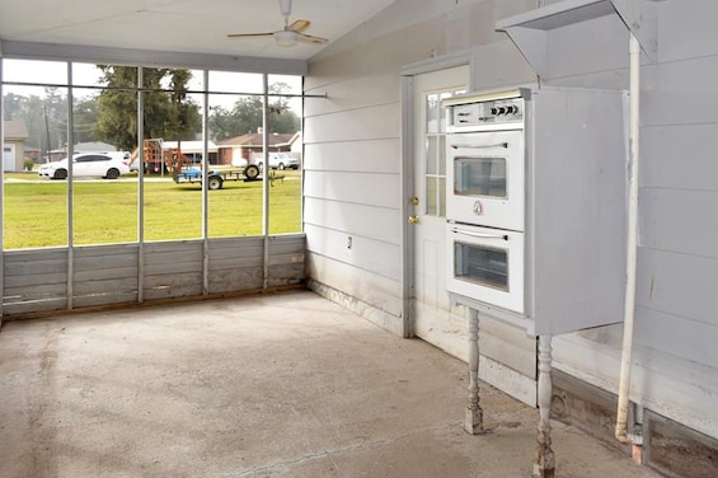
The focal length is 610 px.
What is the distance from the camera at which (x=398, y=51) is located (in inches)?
200

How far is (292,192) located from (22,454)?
4459 millimetres

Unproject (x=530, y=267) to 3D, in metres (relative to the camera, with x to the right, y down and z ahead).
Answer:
(0.77, 0.13, 2.73)

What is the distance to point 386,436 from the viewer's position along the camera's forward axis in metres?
3.31

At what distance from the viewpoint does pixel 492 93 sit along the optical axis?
112 inches

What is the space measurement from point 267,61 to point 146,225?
2.29m

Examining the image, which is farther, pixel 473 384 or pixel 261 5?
pixel 261 5

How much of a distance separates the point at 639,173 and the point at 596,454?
4.66 ft

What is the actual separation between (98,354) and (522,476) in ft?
11.0

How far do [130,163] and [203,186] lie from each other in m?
0.85

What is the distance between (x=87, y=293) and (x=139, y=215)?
93cm

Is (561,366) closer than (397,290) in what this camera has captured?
Yes

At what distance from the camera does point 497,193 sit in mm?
2914

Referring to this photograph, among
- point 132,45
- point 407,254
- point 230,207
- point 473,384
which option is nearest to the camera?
point 473,384

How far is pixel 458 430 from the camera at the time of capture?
337cm

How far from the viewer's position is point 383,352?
476 cm

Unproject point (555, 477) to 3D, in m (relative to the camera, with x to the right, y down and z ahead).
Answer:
(0.92, 1.11, 2.86)

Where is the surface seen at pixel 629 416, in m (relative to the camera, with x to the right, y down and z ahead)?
(1.33, 0.87, 2.99)

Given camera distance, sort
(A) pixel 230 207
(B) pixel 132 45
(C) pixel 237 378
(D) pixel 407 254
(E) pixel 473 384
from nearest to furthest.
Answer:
(E) pixel 473 384 < (C) pixel 237 378 < (D) pixel 407 254 < (B) pixel 132 45 < (A) pixel 230 207

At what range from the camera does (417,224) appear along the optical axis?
505 centimetres

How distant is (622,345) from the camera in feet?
9.99

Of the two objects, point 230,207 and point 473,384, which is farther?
point 230,207

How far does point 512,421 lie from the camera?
350cm
